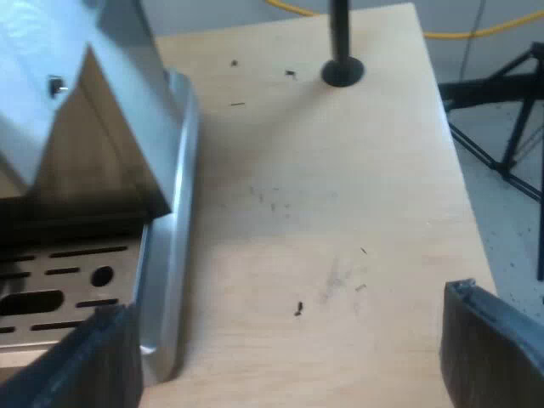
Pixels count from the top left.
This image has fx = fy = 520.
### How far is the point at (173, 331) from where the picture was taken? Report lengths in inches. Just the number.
16.3

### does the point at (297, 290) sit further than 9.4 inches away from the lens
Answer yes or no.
yes

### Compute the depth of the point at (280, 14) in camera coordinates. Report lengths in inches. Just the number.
44.8

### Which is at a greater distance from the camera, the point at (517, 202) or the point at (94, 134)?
point at (517, 202)

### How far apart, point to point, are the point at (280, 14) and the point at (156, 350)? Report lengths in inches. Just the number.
36.5

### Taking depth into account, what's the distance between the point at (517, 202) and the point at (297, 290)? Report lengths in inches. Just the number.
40.8

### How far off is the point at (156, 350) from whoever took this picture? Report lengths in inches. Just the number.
15.3

